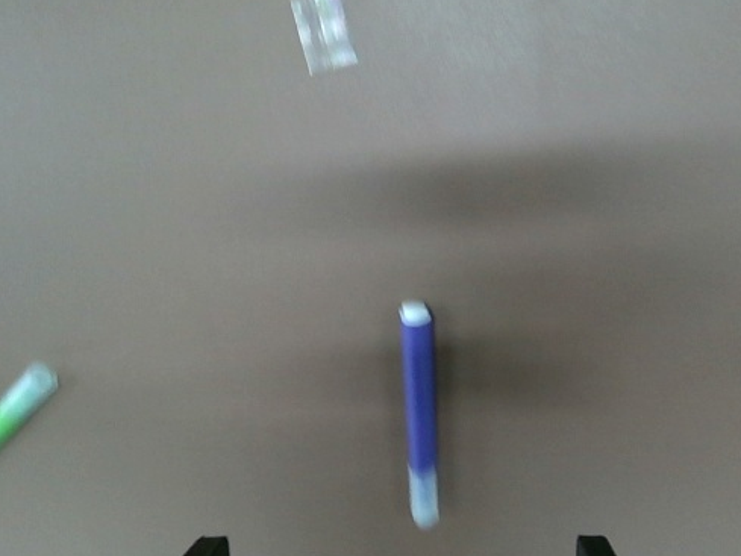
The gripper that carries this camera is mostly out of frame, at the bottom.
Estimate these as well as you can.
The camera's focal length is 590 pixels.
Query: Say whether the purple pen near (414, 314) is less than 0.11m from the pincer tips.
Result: nope
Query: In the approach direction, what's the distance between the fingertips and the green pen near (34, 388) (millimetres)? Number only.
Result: 176
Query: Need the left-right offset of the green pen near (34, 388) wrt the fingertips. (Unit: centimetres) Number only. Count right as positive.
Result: -22.7
